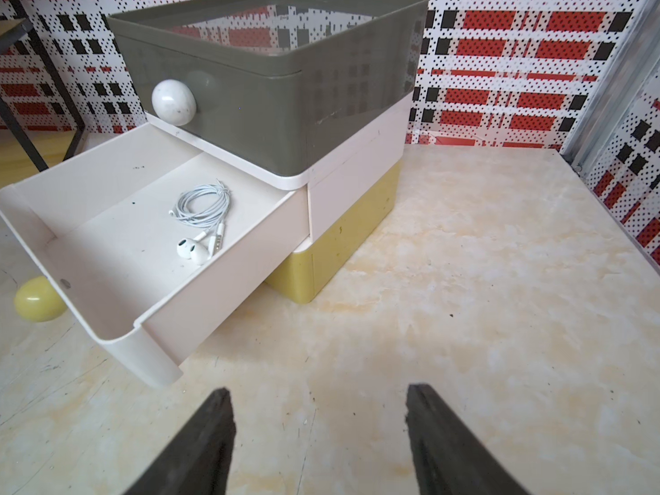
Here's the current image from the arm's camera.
[request] Would a small rightward shift of the gripper, as seen by the wrist camera, take it away from or toward the yellow knob at (40, 304)?
(A) away from (B) toward
[reply] A
[request] With respect to the yellow knob at (40, 304), does a leftward slide of the gripper in the camera image move it away from it or toward it?
(A) away from it (B) toward it
[reply] B
[request] To reach the white knob at (174, 101) from the image centre, should the gripper move away from or towards the image's right edge?
(A) away from (B) towards
[reply] A
[request] If the white knob at (174, 101) were pushed directly away from the centre of the photo, which way would it move in the image, left or right?
(A) right (B) left
[reply] B
